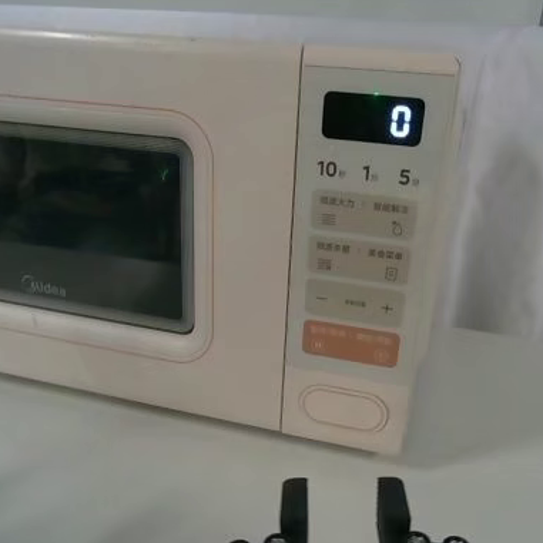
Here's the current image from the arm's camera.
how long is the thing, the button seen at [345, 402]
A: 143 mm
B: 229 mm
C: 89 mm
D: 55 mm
D
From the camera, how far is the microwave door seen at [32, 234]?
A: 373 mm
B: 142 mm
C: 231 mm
A
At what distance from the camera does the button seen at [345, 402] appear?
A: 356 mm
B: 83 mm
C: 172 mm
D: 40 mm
A
